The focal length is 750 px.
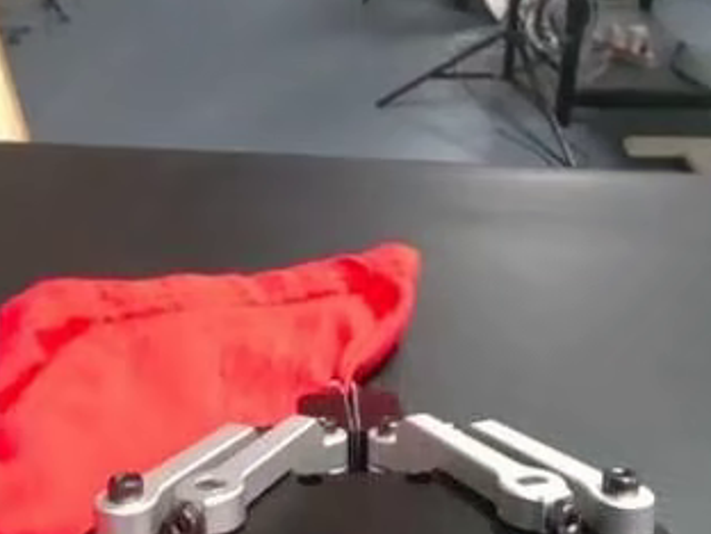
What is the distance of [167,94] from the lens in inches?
91.80

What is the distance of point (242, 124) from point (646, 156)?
1088 millimetres

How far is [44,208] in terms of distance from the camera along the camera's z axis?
12.28 inches

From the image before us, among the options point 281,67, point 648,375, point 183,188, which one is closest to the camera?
point 648,375

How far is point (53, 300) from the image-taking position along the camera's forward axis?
0.244m

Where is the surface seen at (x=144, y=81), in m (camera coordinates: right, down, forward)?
(-0.708, -0.621, 2.440)

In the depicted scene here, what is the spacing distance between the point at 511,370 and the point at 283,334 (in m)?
0.076

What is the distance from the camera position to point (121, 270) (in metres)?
0.278

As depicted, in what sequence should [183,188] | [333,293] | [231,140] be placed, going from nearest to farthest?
[333,293], [183,188], [231,140]

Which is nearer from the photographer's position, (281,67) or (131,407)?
(131,407)

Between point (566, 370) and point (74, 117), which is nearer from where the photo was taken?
point (566, 370)

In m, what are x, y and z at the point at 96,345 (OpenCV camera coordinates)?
(-0.087, 0.026, 0.249)

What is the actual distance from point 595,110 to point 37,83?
1796 mm

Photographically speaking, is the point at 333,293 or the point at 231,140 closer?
the point at 333,293

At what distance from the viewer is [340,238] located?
0.291 metres

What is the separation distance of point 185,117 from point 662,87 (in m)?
1.415

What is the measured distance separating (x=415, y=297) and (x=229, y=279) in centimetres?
6.6

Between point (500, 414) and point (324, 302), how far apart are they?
0.074 m

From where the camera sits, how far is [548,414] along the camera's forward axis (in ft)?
0.731

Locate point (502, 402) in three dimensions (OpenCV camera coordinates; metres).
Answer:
(0.043, 0.040, 0.226)

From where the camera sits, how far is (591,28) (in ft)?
8.350

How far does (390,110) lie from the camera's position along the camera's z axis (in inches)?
85.51

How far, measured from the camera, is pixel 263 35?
8.946 feet
